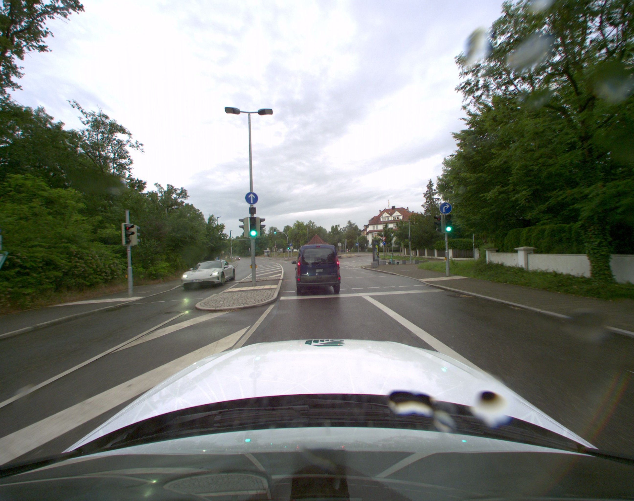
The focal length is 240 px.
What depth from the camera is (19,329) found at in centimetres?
572

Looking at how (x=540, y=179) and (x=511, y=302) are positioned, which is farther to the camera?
(x=540, y=179)

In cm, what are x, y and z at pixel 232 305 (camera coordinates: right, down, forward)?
(-251, 158, 671)

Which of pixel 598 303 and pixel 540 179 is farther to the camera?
pixel 540 179

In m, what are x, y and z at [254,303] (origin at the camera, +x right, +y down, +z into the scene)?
(-1.93, 1.56, 6.87)

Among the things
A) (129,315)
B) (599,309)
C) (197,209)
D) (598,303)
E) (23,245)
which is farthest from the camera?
(197,209)

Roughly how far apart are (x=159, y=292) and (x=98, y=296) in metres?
2.85

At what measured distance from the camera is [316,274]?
812 centimetres

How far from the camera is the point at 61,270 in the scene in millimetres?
10280

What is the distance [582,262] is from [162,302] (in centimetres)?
1421

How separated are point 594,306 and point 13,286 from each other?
1774 centimetres

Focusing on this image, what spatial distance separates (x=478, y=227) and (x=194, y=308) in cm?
1354

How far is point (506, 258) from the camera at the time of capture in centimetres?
1098

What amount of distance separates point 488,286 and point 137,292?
618 inches

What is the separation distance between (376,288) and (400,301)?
2386 mm

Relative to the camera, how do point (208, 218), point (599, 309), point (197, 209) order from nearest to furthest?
point (599, 309)
point (208, 218)
point (197, 209)

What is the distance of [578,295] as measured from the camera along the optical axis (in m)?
6.47

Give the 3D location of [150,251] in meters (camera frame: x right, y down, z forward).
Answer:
(-11.89, 0.15, 16.48)

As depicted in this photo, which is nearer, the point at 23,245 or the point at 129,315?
the point at 129,315

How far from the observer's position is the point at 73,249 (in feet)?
34.4

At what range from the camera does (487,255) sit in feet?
40.5

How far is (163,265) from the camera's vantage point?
1648cm

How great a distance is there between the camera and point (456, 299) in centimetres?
716
